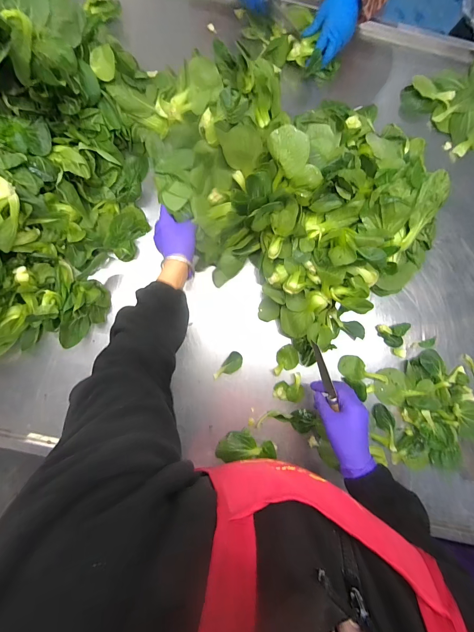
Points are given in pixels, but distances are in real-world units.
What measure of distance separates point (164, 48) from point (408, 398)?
1.052 meters

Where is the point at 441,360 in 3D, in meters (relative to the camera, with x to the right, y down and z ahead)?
(0.426, 0.092, 0.613)

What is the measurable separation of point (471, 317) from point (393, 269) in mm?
281

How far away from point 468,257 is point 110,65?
82.6 centimetres

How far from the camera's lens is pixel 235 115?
0.486 meters

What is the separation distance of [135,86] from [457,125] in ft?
2.338

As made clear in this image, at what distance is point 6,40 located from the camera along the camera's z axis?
0.426 metres

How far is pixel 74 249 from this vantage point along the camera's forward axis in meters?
0.571

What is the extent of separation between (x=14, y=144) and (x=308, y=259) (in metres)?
0.543

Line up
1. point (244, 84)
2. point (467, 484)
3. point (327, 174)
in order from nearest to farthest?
point (327, 174) → point (244, 84) → point (467, 484)

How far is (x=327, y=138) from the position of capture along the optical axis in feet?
1.519

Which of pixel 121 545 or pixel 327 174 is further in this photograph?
pixel 327 174

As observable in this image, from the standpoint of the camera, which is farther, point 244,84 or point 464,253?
point 464,253

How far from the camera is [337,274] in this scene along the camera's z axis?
50.5cm

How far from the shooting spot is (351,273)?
1.743ft

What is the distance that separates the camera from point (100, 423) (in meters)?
0.273

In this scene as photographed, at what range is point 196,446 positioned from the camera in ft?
1.902

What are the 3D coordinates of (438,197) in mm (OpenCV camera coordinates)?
(322, -190, 472)

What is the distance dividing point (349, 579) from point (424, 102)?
885mm

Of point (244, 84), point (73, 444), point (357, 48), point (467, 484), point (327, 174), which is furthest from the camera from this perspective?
point (357, 48)

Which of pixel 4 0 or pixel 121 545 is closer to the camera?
pixel 121 545

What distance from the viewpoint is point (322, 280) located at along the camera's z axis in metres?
0.525

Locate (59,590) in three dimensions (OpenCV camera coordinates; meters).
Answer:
(-0.089, 0.138, 0.148)
